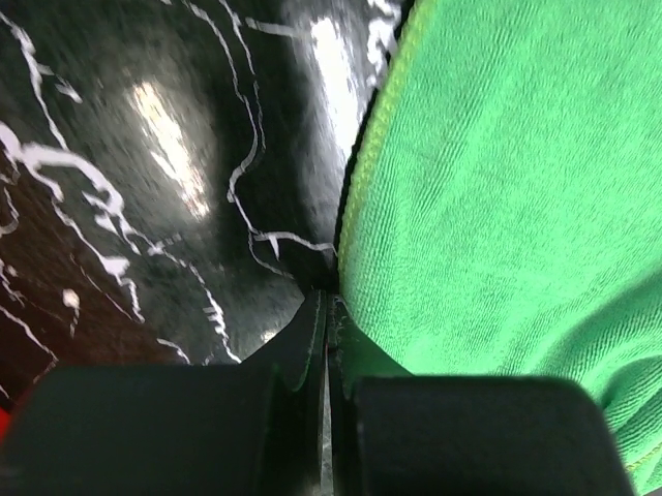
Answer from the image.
If I'm looking through this camera, how far away is the point at 429,354? -> about 17.1 centimetres
Looking at this photo, is the point at 437,112 or the point at 441,367 farther from where the picture was taken? -> the point at 441,367
Based on this photo, what's the distance between the point at 429,354 and the point at 521,116? -> about 9.9 centimetres
Need to know the nearer one: the point at 459,389 or the point at 380,22. -> the point at 459,389
Along the viewing direction, how far away is the point at 177,176? -> about 11.9 centimetres
